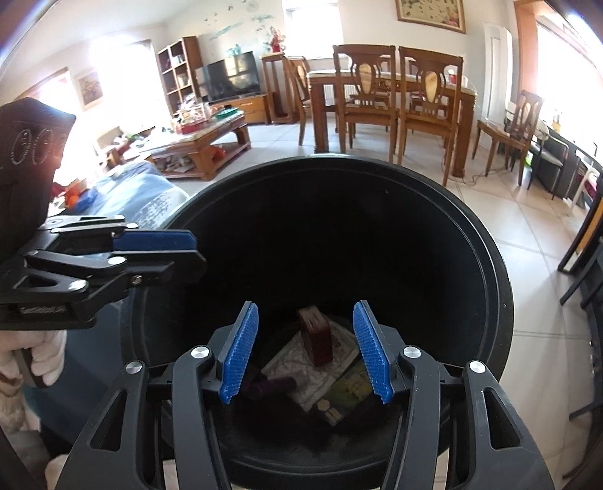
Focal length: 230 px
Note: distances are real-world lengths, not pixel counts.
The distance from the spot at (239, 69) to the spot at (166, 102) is 1.80 m.
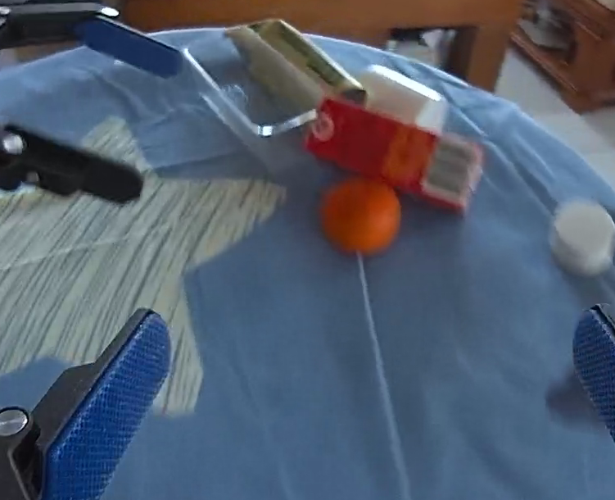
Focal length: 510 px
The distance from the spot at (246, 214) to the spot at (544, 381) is 0.17 m.
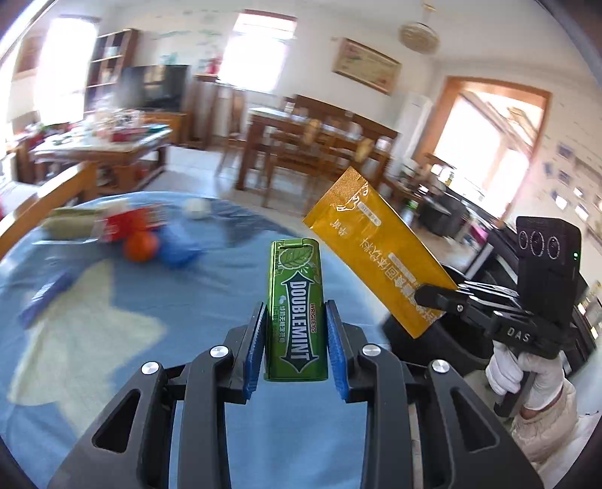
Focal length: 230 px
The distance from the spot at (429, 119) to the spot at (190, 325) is 4.26 m.
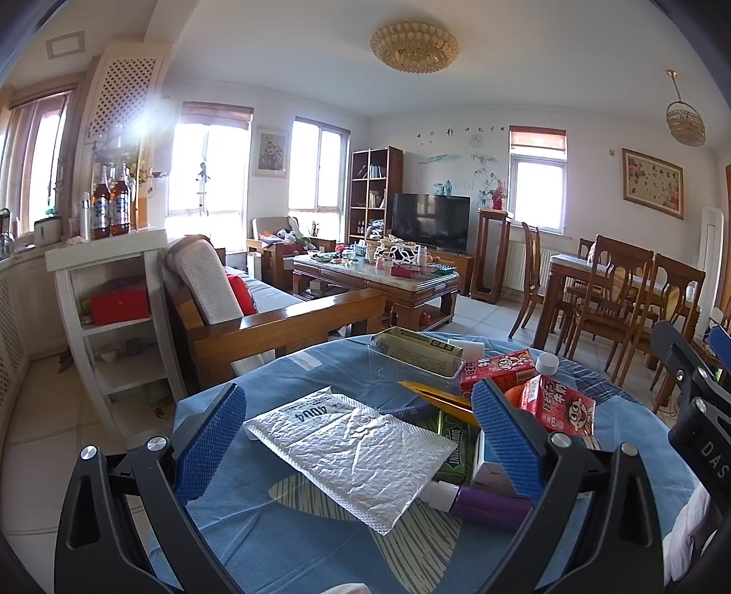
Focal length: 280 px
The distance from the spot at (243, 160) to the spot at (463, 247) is 3.24 m.
